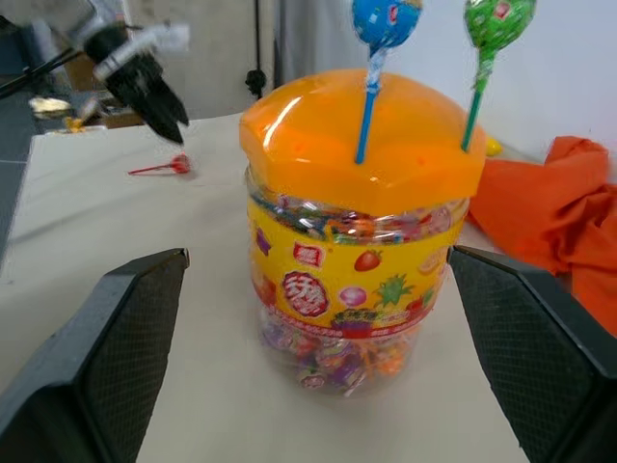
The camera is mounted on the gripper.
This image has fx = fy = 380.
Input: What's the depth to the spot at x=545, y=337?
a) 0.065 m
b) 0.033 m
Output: a
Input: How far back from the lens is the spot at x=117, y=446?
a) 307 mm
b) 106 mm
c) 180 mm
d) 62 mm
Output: d
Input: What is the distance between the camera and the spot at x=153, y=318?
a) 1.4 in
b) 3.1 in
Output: b
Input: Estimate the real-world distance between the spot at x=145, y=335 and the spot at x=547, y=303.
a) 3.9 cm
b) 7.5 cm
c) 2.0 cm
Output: b
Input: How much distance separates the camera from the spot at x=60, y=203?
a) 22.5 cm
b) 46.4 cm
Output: b
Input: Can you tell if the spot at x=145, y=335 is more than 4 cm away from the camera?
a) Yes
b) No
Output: a
